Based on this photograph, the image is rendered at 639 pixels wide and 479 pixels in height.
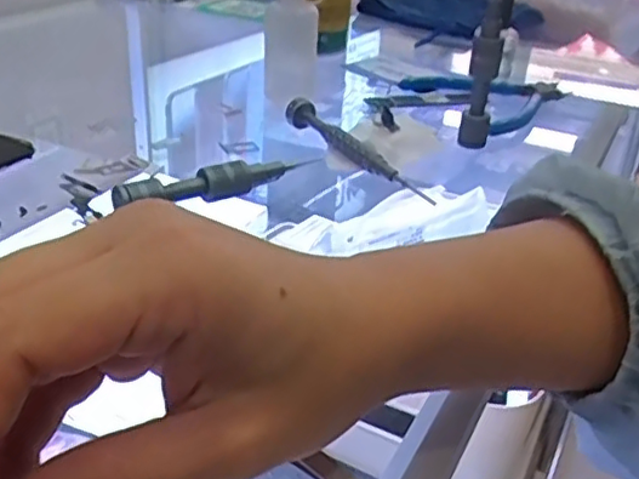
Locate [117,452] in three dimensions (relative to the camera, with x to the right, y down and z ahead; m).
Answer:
(-0.044, 0.047, 0.158)

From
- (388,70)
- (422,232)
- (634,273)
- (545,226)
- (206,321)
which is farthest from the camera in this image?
(422,232)

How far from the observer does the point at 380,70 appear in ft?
1.867

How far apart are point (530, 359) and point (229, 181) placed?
0.183m

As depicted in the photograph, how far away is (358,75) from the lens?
55.9cm

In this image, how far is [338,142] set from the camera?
41.3 centimetres

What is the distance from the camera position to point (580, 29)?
1272mm

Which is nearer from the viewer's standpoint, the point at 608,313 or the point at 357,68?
the point at 608,313

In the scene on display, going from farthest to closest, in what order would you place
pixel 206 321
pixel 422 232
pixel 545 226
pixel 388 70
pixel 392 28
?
pixel 392 28
pixel 422 232
pixel 388 70
pixel 545 226
pixel 206 321

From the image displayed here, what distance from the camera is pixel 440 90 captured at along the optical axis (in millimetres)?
514

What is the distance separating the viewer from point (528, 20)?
73.2cm

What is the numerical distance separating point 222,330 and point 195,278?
0.50 inches

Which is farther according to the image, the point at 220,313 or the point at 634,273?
the point at 634,273

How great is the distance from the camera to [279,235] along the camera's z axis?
0.821 m

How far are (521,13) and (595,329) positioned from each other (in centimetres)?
58.4

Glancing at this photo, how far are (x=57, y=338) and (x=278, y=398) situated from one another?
50 millimetres

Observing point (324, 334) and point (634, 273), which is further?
point (634, 273)

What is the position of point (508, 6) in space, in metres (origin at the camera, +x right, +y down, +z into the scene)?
(0.139, -0.171, 0.531)

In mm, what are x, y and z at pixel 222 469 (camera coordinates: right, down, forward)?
(-22, 52, 162)

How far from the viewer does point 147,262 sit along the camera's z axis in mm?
148

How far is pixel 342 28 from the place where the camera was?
2.007ft

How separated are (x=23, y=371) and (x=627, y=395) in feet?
0.560

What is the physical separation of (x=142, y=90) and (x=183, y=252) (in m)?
0.769
